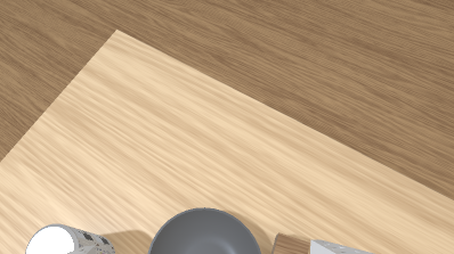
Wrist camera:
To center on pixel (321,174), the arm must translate right.
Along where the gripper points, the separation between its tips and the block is 9.3 in.
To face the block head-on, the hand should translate 5.0 in right and 4.7 in down.
